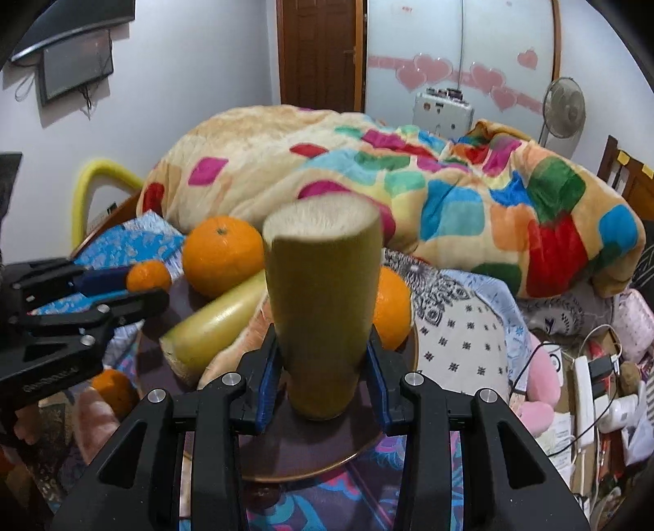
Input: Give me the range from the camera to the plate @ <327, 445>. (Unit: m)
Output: 0.106 meters or so.
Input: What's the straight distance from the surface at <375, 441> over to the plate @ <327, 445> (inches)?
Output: Straight line: 0.9 inches.
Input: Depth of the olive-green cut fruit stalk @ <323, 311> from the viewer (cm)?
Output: I'd say 7.0 centimeters.
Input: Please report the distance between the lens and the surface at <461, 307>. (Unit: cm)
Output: 17.9 centimeters, roughly.
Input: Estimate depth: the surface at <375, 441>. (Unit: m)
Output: About 0.103 meters from the camera.
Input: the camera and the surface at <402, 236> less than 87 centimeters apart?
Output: Yes
